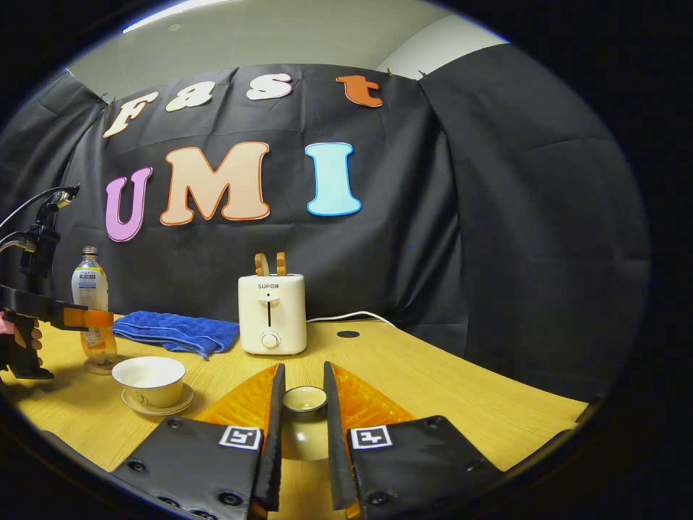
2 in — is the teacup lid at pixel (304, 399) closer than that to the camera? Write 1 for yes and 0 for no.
0
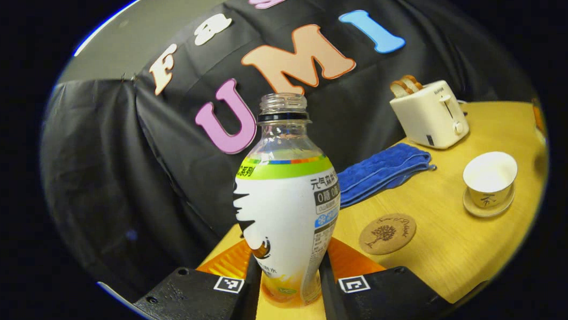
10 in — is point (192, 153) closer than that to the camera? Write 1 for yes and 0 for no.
0
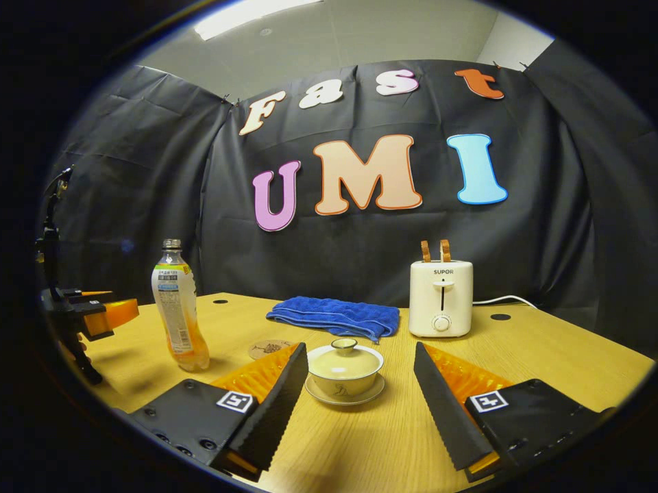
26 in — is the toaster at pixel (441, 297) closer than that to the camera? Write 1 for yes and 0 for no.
1
